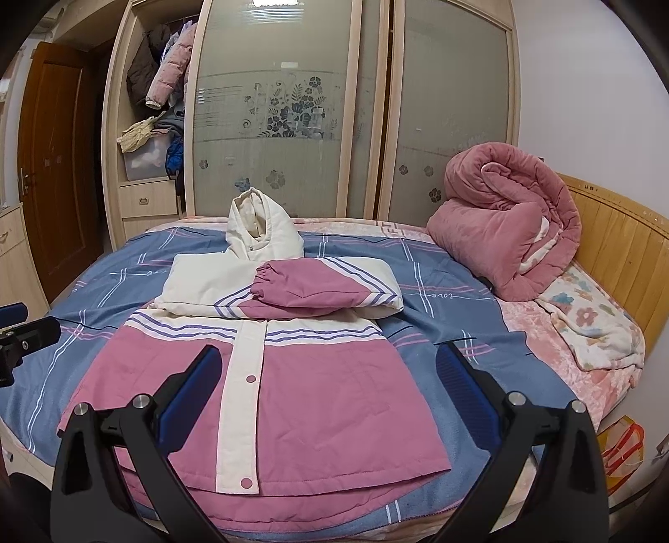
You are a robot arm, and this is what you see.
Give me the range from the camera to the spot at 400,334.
It's roughly 48.3 cm from the lens.
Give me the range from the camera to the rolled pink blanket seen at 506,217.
It's roughly 71.6 cm from the lens.
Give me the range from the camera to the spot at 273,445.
It's roughly 26.0 cm from the lens.
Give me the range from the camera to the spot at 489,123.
It's roughly 108.5 cm from the lens.
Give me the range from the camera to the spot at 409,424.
It's roughly 29.2 cm from the lens.
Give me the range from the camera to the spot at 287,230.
It's roughly 75.0 cm from the lens.
